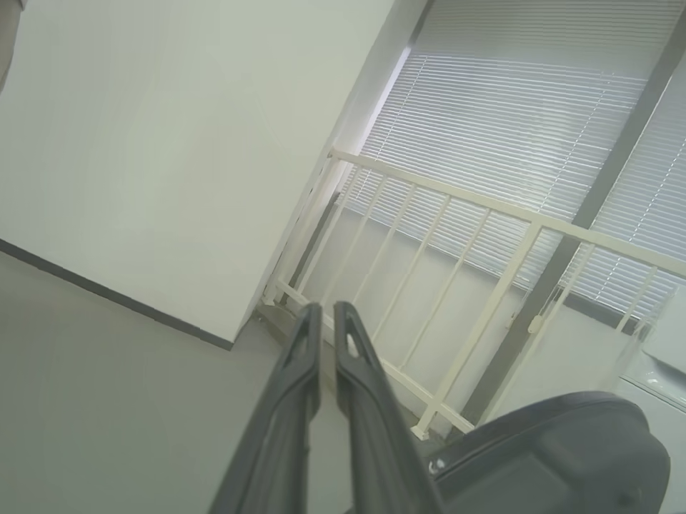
How far from the camera would you say pixel <151, 210> is? Tell me briefly.

It's 4.3 feet away.

how far apart pixel <83, 248> and pixel <151, 210>
Tell me briefly.

It comes to 1.0 feet.

How far is pixel <210, 38> from me, looking through this camera? Tell me briefly.

Estimated at 4.1 feet.

What's the distance to pixel <189, 116> from the camera position? Tell me briefly.

It's about 4.2 feet away.

Estimate the distance between the camera and pixel <83, 248>. Tell me briefly.

Around 4.2 feet.

